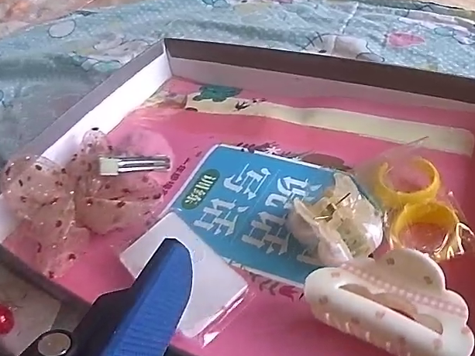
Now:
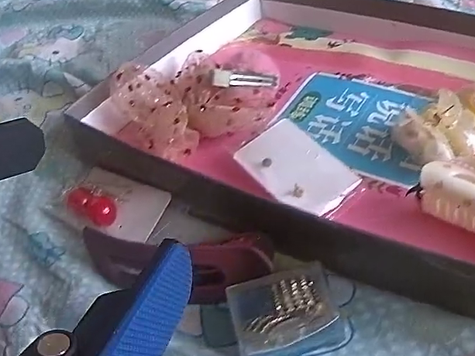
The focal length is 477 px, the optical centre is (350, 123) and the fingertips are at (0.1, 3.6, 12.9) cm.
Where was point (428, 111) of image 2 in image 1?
[322, 199]
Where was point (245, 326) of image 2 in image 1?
out of view
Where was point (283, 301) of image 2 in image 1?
out of view
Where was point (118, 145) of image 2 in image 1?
[7, 252]
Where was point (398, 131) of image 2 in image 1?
[293, 221]
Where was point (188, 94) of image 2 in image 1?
[80, 183]
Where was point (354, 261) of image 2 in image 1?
out of view
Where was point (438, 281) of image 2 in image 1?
out of view
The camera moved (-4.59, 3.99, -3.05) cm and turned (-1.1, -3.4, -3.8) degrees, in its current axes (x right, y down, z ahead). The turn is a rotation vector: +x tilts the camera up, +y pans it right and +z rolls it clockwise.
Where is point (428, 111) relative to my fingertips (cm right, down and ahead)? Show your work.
Same point in image 1: (322, 199)
Lens distortion: small
Corrected for the turn = (322, 199) rotated by (1.1, 3.4, 3.8) degrees = (346, 188)
Parallax in x = 346 - 428 = -82 px
Pixels from centre = 346 - 350 = -4 px
Depth = (focal length * move right - pixels from centre * move ahead) / parallax = (477 * (-4.59) - (-4) * (-3.05)) / (-82) = (-2189.43 - 12.2) / (-82) = -2201.63 / (-82) = 26.8 cm
Right of the camera = (x - centre x) * depth / focal length = (428 - 350) * 26.8 / 477 = 4.4 cm
Down from the camera = (y - centre y) * depth / focal length = (111 - 123) * 26.8 / 477 = -0.7 cm
Offset = (right, down, depth) - fingertips = (4.4, -0.7, 26.8) - (0.1, 3.6, 12.9) = (4.3, -4.3, 13.9) cm
Is that point where the fingertips would close? no
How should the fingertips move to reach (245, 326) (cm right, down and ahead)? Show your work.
Same point in image 1: out of view, so can't triangulate
Depth by eye: about 17.2 cm
Right of the camera: about -4.1 cm
Down from the camera: about 8.0 cm
Offset = (right, down, depth) - fingertips = (-4.1, 8.0, 17.2) - (0.1, 3.6, 12.9) = (-4.2, 4.4, 4.3) cm
Is that point where the fingertips would close? no
